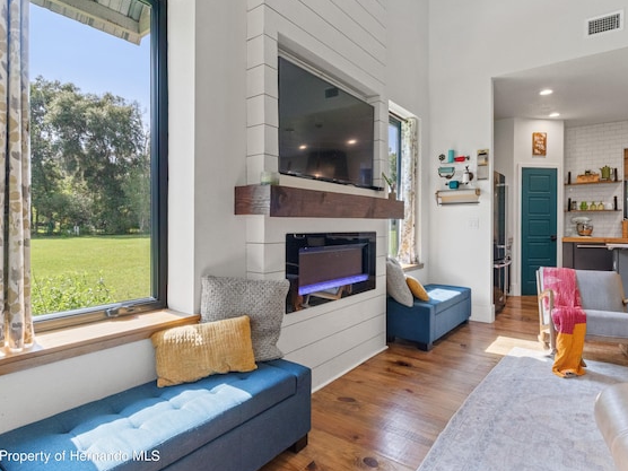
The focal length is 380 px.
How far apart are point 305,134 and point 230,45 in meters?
0.75

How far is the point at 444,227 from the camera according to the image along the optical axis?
4913 millimetres

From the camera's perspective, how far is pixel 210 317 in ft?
6.64

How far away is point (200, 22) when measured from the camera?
2.14 metres

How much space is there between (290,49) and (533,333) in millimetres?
3716

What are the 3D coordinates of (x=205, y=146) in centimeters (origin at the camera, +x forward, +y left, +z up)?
(216, 61, 50)

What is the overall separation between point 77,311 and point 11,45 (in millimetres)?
1196

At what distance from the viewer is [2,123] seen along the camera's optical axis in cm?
152

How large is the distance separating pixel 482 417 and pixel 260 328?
4.78 feet

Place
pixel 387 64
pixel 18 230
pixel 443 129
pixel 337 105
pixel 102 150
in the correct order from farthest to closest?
pixel 443 129 > pixel 387 64 > pixel 337 105 > pixel 102 150 > pixel 18 230

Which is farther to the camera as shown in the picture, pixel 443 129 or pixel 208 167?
pixel 443 129

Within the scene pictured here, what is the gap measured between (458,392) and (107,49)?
3.03m

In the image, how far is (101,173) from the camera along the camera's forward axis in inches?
79.5

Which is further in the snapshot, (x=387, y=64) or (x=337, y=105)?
(x=387, y=64)

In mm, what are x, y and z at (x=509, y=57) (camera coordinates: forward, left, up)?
(4457, -2274, 2069)

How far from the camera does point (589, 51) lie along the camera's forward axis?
13.1 feet

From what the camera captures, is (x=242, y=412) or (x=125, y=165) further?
(x=125, y=165)

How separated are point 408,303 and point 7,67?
10.6 ft

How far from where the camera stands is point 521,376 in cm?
291

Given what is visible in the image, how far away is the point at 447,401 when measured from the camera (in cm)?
252

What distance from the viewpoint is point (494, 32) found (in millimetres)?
4564

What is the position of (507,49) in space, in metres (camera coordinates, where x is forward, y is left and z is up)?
(4.47, -2.26, 2.17)

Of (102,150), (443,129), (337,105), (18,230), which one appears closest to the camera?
(18,230)
